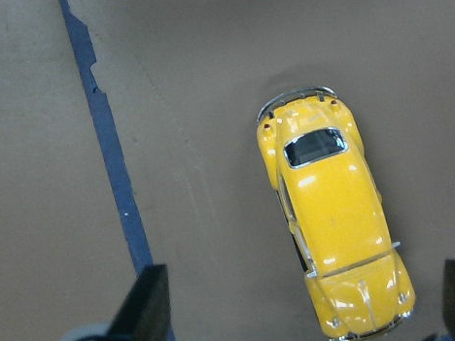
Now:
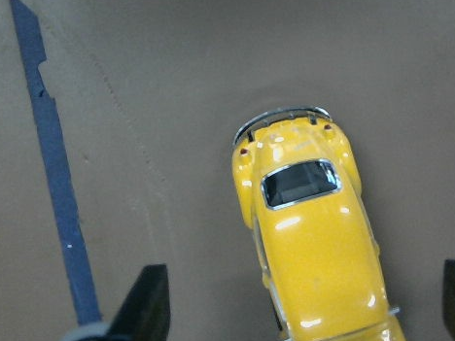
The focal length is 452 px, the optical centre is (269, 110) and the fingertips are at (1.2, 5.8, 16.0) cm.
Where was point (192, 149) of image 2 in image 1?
[222, 127]
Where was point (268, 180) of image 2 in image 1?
[289, 147]
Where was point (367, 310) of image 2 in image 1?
[374, 247]
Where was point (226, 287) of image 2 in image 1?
[258, 238]
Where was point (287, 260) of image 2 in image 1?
[308, 209]
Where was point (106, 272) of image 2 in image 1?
[158, 233]
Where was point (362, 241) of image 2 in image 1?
[367, 192]
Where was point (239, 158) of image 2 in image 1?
[263, 132]
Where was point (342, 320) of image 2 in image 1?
[354, 254]
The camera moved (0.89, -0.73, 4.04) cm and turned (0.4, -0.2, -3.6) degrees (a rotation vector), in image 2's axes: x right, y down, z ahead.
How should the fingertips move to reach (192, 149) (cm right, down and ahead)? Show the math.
Same point in image 1: (222, 127)
Lens distortion: small
Without the rotation = (222, 127) rotated by (-0.4, 0.2, 3.6) degrees = (223, 127)
Parallax in x = 223 - 192 = 31 px
Pixels from centre = 223 - 269 = -46 px
Depth = (focal length * move right - pixels from centre * move ahead) / parallax = (452 * 0.89 - (-46) * 4.04) / 31 = (402.28 - (-185.84)) / 31 = 588.12 / 31 = 19.0 cm
Right of the camera = (x - centre x) * depth / focal length = (192 - 269) * 19.0 / 452 = -3.2 cm
Down from the camera = (y - centre y) * depth / focal length = (149 - 110) * 19.0 / 452 = 1.6 cm
Offset = (right, down, depth) - fingertips = (-3.2, 1.6, 19.0) - (1.2, 5.8, 16.0) = (-4.4, -4.2, 3.0) cm
Between the fingers? no
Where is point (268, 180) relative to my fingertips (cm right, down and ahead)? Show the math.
Same point in image 1: (289, 147)
Lens distortion: small
Without the rotation = (289, 147) rotated by (-0.4, 0.2, 3.6) degrees = (288, 151)
Parallax in y = 151 - 180 = -29 px
Pixels from centre = 151 - 110 = 41 px
Depth = (focal length * move down - pixels from centre * move ahead) / parallax = (452 * (-0.73) - 41 * 4.04) / (-29) = (-329.96 - 165.64) / (-29) = -495.6 / (-29) = 17.1 cm
Right of the camera = (x - centre x) * depth / focal length = (268 - 269) * 17.1 / 452 = 0.0 cm
Down from the camera = (y - centre y) * depth / focal length = (180 - 110) * 17.1 / 452 = 2.6 cm
Offset = (right, down, depth) - fingertips = (0.0, 2.6, 17.1) - (1.2, 5.8, 16.0) = (-1.2, -3.2, 1.1) cm
Between the fingers? no
